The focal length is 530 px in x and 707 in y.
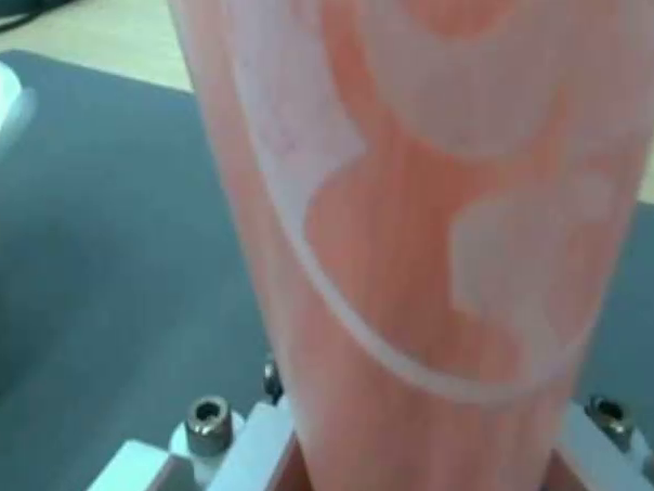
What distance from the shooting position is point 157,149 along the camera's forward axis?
282 millimetres

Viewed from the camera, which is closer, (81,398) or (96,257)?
(81,398)

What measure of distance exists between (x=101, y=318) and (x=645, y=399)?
7.17 inches

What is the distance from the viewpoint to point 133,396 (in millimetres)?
166

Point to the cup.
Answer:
(444, 147)

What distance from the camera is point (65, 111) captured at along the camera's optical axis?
33.0 centimetres

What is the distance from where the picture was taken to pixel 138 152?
0.281 metres

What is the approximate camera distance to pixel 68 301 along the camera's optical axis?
0.199 meters

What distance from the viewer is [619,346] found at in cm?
17.1

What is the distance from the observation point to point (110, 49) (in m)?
0.419

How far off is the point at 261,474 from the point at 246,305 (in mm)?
125

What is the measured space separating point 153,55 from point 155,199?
0.187 meters

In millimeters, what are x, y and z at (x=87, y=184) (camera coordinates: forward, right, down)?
(261, -119, -22)

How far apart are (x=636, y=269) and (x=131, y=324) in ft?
0.612

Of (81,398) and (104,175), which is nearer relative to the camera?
(81,398)

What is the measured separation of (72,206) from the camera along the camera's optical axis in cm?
24.7

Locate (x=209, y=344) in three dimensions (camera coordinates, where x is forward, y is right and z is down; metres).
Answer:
(0.179, -0.040, 0.025)
